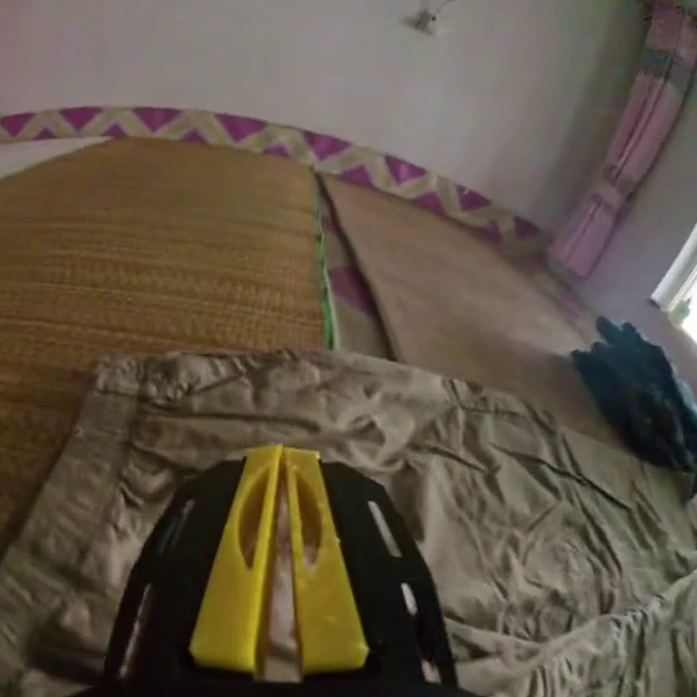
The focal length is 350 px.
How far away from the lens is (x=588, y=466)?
501mm

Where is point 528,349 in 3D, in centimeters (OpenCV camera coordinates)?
(41.3, -1.8, 77.1)

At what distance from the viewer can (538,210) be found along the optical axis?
1.999 meters

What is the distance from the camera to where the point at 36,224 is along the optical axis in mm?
465

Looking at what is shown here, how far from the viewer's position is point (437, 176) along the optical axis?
6.120ft

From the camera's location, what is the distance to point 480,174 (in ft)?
6.141

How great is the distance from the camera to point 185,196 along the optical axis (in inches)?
28.81

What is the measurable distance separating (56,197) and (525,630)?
105.8 centimetres

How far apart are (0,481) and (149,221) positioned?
1.738 feet

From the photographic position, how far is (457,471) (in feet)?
1.218

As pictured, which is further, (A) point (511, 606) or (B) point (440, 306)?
(B) point (440, 306)

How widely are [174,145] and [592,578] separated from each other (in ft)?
5.983

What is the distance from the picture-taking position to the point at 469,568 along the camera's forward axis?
11.20 inches

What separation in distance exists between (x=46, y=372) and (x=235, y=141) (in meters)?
1.720

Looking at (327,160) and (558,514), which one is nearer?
(558,514)

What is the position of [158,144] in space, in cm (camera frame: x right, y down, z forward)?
(-72.8, -90.7, 124.4)

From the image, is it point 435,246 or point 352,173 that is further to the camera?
point 352,173

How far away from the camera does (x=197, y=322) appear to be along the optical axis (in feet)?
1.260

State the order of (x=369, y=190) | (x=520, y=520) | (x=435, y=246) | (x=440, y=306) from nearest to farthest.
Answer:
(x=520, y=520) → (x=440, y=306) → (x=435, y=246) → (x=369, y=190)

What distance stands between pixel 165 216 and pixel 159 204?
0.086m

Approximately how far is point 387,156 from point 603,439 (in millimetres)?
1670

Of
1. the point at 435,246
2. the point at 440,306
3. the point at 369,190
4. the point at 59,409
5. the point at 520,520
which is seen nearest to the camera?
the point at 59,409

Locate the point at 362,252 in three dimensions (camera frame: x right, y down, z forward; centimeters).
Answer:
(3.6, -21.9, 81.0)
